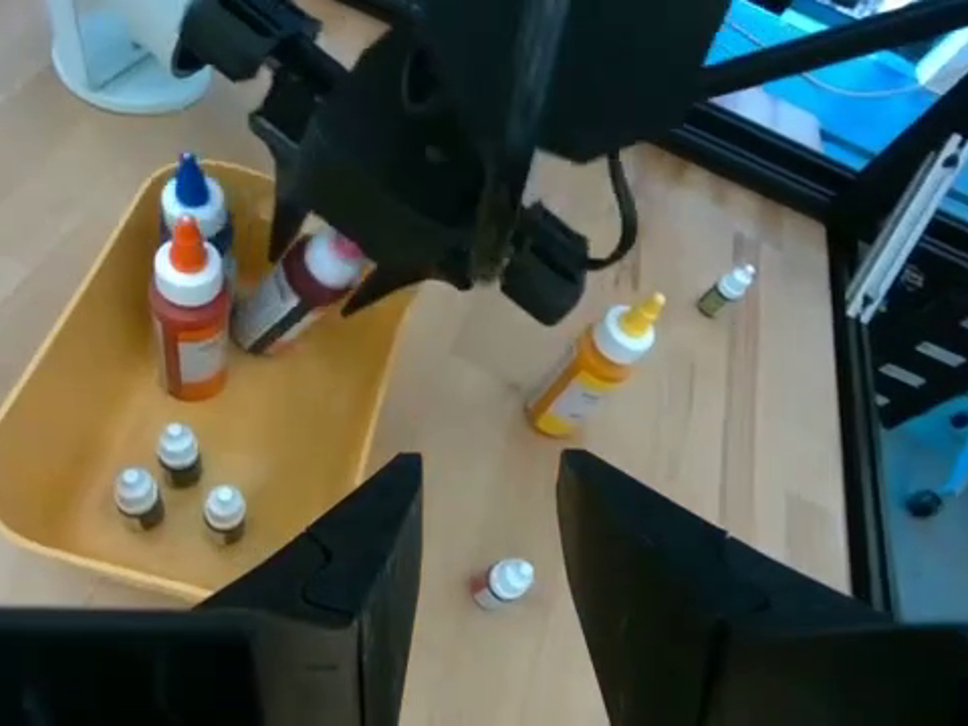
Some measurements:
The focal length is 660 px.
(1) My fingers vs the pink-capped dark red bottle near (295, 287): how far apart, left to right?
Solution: 6.8 centimetres left
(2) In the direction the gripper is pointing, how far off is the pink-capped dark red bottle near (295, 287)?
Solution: 20.9 centimetres
